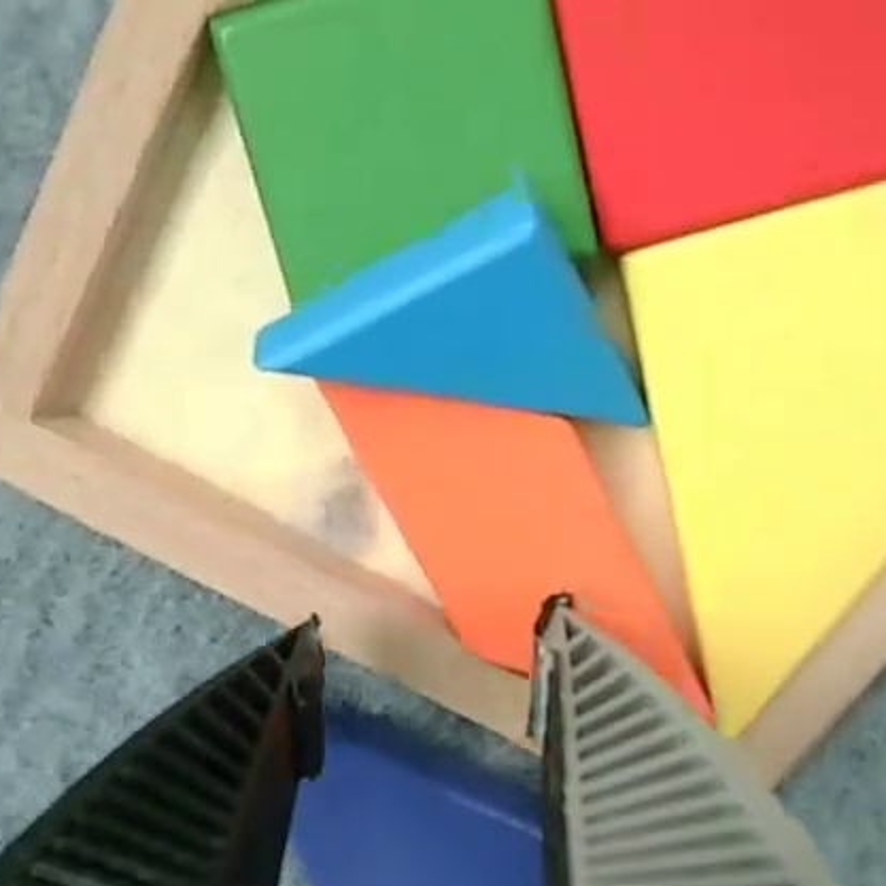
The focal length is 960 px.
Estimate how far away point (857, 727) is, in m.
0.14
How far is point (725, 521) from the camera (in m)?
0.12
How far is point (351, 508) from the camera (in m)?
0.13
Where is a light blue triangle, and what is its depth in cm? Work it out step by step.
Location: (476, 313)
Edge pixels: (449, 396), (476, 207)
Span in the image = √((476 − 449)² + (396 − 207)²) = 191 px
True span ≈ 2.0 cm
Depth = focal length × true span / span in the image = 960 × 2.0 / 191 = 10.1 cm
